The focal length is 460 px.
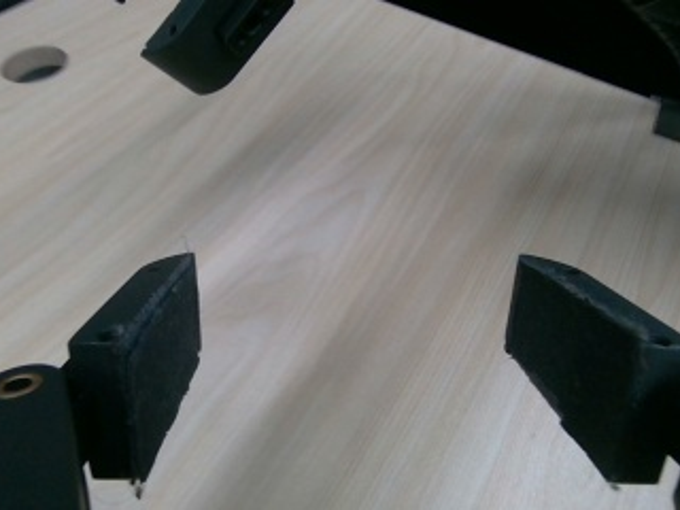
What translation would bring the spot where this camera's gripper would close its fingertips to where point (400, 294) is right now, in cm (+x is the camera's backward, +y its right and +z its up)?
(-14.1, 3.0, -1.4)

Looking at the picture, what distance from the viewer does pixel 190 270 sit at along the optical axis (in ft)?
0.298

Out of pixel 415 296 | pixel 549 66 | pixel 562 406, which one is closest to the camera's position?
pixel 562 406

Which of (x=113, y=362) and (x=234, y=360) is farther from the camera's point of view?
(x=234, y=360)

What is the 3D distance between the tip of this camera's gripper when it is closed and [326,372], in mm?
125

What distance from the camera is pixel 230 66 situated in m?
0.128

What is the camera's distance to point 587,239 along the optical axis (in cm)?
28.8

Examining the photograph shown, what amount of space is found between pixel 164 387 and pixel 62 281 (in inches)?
8.13

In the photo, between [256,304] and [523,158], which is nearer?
[256,304]

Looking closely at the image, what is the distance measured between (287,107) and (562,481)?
0.281 m

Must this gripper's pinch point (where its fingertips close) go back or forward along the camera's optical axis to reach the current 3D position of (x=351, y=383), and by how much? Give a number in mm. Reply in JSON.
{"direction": "forward", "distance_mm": 112}

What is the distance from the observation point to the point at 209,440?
0.205 m

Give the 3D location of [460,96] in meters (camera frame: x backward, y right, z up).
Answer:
(-0.358, 0.091, 0.121)

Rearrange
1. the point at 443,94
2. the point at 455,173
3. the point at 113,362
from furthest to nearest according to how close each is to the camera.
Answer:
1. the point at 443,94
2. the point at 455,173
3. the point at 113,362

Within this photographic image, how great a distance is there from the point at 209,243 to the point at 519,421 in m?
0.187

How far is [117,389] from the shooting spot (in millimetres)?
65

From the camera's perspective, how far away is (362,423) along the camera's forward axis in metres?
0.215

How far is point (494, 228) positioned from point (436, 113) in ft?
0.353

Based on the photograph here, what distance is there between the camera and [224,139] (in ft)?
1.027

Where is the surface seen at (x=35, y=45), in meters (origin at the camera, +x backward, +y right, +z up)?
(-0.360, -0.249, 0.171)

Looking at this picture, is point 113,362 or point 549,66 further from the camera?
point 549,66

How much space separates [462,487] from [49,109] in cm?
35.3

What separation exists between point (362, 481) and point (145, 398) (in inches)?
6.23

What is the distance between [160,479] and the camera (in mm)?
195

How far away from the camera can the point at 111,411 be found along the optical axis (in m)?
0.066

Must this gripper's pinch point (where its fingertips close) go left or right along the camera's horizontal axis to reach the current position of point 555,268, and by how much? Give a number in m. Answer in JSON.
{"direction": "right", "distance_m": 0.039}

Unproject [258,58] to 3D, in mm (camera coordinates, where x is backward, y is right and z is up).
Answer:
(-369, -66, 159)
